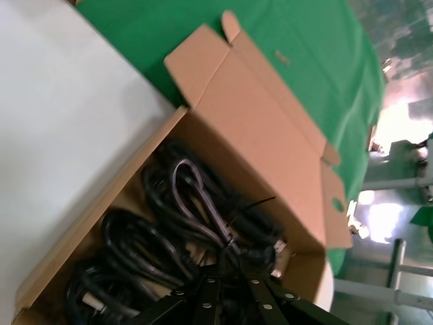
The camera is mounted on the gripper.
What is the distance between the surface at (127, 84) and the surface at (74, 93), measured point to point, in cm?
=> ~5.3 cm.
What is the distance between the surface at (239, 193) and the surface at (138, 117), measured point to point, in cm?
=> ~13.3 cm.
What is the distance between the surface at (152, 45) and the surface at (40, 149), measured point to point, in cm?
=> ~16.2 cm.
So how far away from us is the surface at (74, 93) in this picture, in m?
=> ~0.233 m.
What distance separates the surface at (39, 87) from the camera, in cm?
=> ~21.7 cm.
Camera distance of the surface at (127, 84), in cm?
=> ~26.6 cm.
